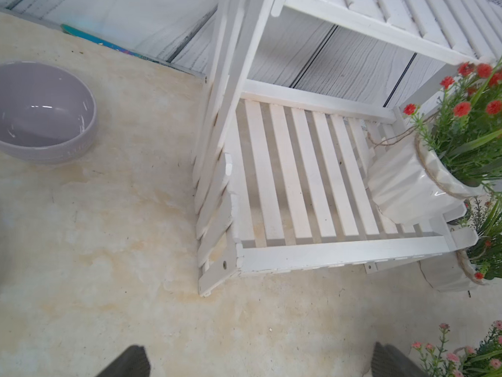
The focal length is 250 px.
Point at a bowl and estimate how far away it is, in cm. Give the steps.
Position in the image: (30, 106)
Edge pixels: (20, 159), (42, 63)
Span in the image = √((42 − 20)² + (159 − 63)²) = 98 px
Physical span ≈ 11.5 cm
Distance = focal length × physical span ÷ span in the image = 250 × 11.5 ÷ 98 = 29.3 cm
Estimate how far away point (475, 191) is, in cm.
24.0
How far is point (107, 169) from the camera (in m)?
0.334
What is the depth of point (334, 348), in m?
0.354
